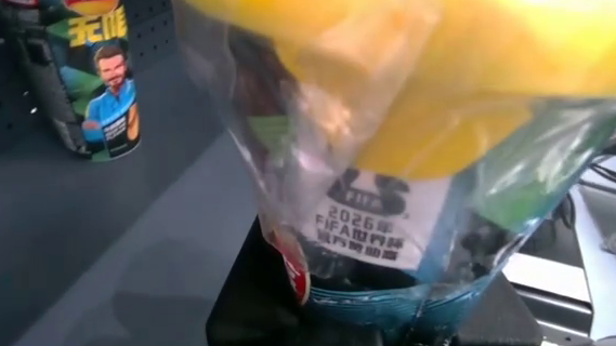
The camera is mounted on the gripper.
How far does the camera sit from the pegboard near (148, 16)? 469 millimetres.
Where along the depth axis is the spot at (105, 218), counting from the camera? 312 millimetres.
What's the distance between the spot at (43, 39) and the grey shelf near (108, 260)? 168 millimetres.
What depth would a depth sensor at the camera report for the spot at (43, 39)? 264 millimetres.
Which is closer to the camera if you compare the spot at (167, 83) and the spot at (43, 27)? The spot at (43, 27).
